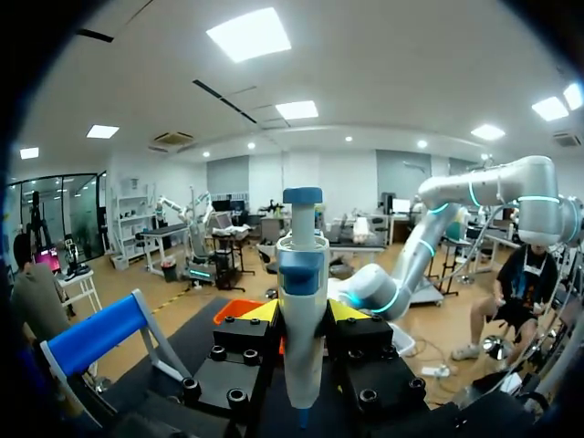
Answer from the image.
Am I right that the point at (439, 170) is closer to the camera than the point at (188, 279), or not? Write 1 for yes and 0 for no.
0
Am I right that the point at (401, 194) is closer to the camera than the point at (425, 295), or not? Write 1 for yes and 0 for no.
0
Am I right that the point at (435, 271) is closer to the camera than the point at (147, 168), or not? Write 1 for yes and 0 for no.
1
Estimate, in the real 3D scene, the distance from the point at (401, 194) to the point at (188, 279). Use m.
5.36
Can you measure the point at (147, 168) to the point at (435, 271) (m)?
6.61
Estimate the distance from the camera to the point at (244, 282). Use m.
2.64
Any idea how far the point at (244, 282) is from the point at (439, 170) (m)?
5.78
